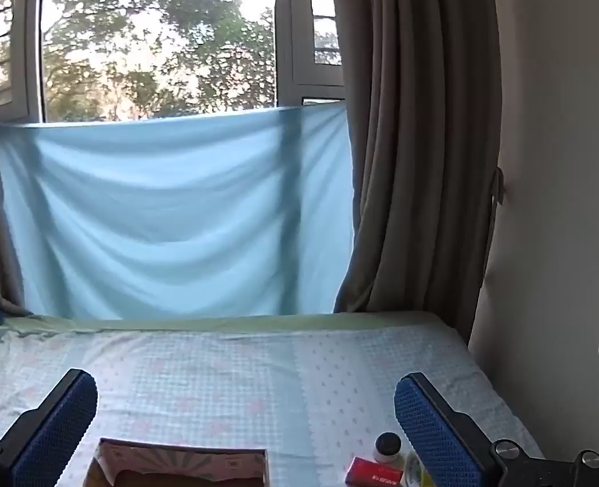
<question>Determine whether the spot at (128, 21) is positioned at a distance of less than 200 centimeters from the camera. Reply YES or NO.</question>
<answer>YES</answer>
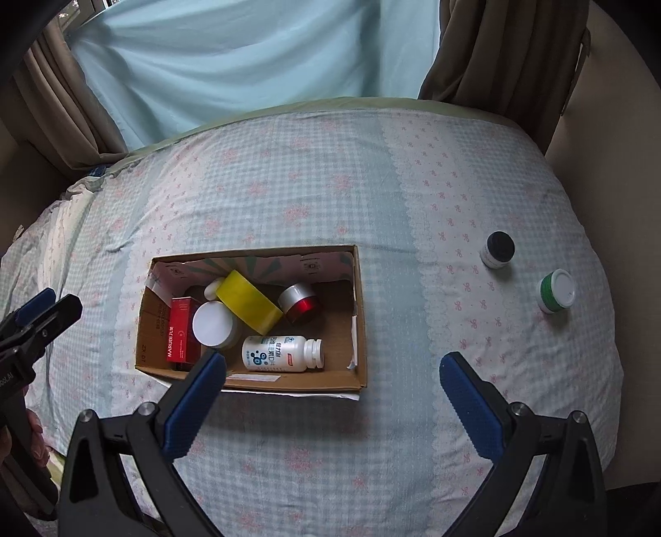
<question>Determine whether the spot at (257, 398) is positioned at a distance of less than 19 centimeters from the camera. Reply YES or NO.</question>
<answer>NO</answer>
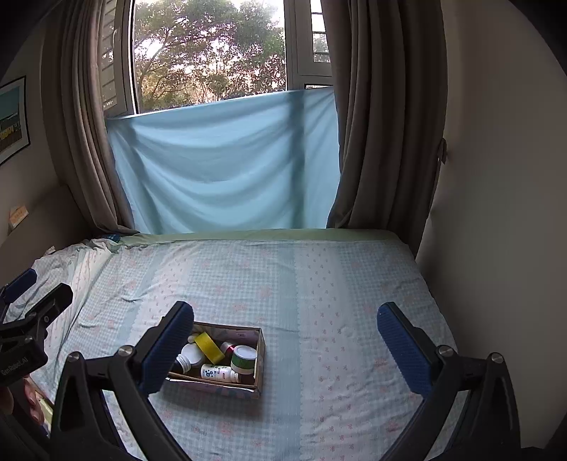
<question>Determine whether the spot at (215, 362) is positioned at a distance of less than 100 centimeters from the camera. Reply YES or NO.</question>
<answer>YES</answer>
